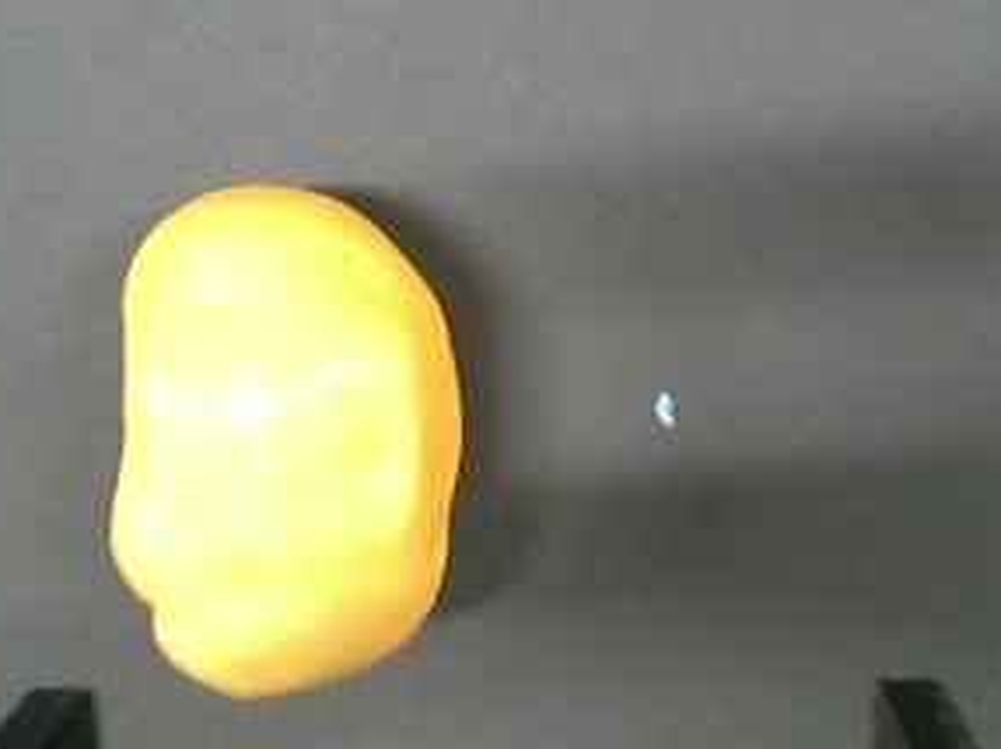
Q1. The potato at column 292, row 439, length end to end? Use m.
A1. Approximately 0.093 m

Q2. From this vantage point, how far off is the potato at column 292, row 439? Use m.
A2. Approximately 0.236 m

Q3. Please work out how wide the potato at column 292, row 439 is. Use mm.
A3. Approximately 61 mm

